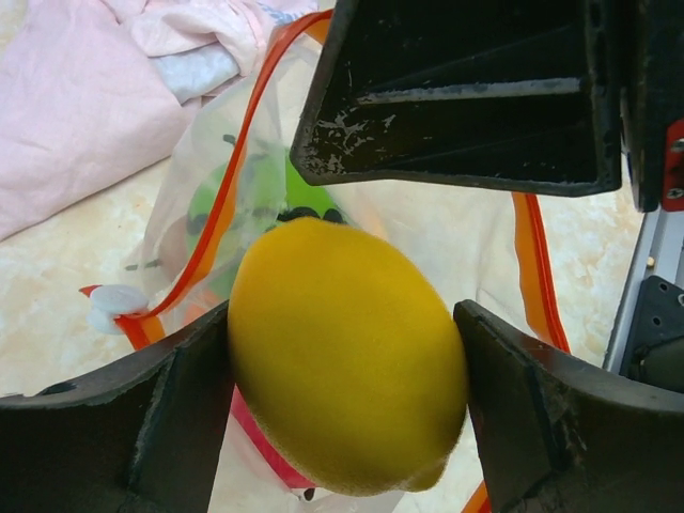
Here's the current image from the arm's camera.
1. the depth at pixel 561,111? [cm] Answer in JSON.
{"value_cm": 7.8}
2. Pixel 487,28 vs pixel 61,114: is the first one nearer the camera? Answer in JSON.
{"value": true}
3. What's the front-to-back distance from pixel 82,329 to pixel 653,348, relative to the camera? [cm] Answer in JSON.
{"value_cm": 4.6}
4. What's the z-distance of pixel 385,374 from the camera? [cm] Answer in JSON.
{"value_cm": 10.8}
5. How far are pixel 653,348 and pixel 561,111 from each other? [cm] Answer in JSON.
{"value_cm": 35.3}
6. How far from the camera would you say pixel 33,177 is? [cm] Answer in JSON.
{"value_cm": 30.3}
7. I need the actual distance from pixel 487,28 to pixel 82,329, not the on-screen one. [cm] Answer in JSON.
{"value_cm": 32.2}
